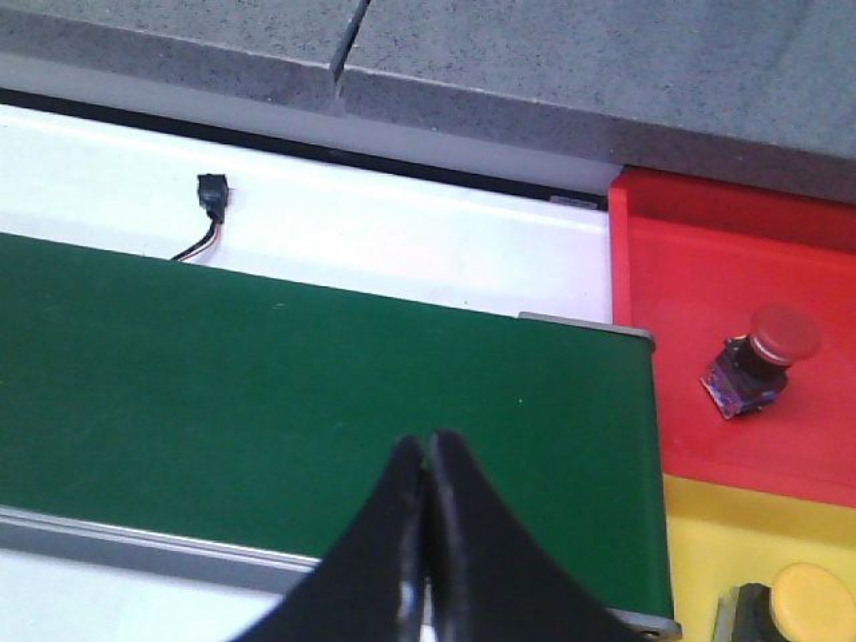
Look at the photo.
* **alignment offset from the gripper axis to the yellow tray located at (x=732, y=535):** right by 171 millimetres and down by 185 millimetres
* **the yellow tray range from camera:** 378 millimetres
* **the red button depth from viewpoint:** 373 millimetres
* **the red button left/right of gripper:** right
